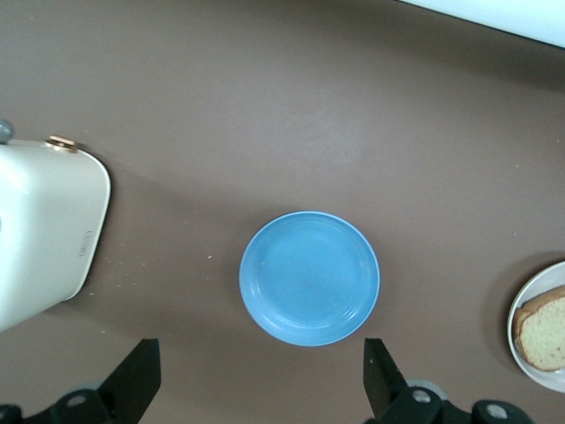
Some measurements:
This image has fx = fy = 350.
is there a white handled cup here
no

Where in the image do you see the cream toaster, and how far from the camera (in millimetres)?
x=41, y=229, 386 mm

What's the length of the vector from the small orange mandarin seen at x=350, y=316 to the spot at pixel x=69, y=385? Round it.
I can't find the small orange mandarin in this picture.

What's the depth to the spot at pixel x=163, y=300? Roughly is fine.
532 mm

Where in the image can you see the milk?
I don't see any milk in this image.

